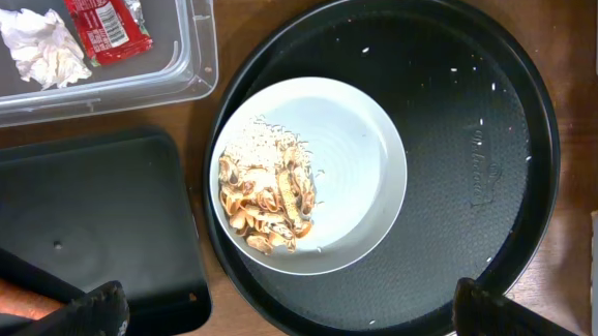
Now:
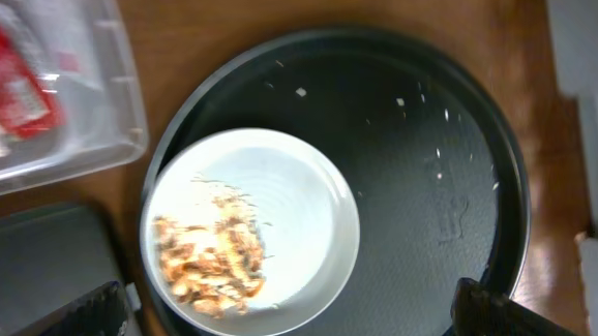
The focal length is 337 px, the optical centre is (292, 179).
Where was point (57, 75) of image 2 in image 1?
[138, 5]
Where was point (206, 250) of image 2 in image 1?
[264, 189]
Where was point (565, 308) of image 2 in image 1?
[572, 279]
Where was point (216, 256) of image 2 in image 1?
[273, 196]
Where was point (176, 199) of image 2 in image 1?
[240, 138]
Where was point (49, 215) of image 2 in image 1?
[118, 142]
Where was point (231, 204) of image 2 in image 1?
[290, 148]
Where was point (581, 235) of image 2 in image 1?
[597, 212]
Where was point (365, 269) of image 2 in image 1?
[403, 222]
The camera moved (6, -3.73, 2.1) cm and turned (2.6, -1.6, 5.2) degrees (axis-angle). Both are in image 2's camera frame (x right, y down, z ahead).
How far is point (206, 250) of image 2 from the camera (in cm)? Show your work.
Match in image 1: (264, 189)
Lens distortion: small
With the camera's turn undone = (264, 189) rotated by (-2.6, 1.6, -5.2) degrees = (275, 206)
Parallax in x = 275 - 206 = 69 px
Pixels from centre = 275 - 292 = -17 px
Depth = (focal length * move right - pixels from centre * move ahead) / parallax = (337 * 6 - (-17) * 2.1) / 69 = (2022 - (-35.7)) / 69 = 2057.7 / 69 = 29.8 cm
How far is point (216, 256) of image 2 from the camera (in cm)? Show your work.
Match in image 1: (273, 196)
Lens distortion: small
With the camera's turn undone = (273, 196) rotated by (-2.6, 1.6, -5.2) degrees = (285, 213)
Parallax in x = 285 - 216 = 69 px
Pixels from centre = 285 - 292 = -7 px
Depth = (focal length * move right - pixels from centre * move ahead) / parallax = (337 * 6 - (-7) * 2.1) / 69 = (2022 - (-14.7)) / 69 = 2036.7 / 69 = 29.5 cm
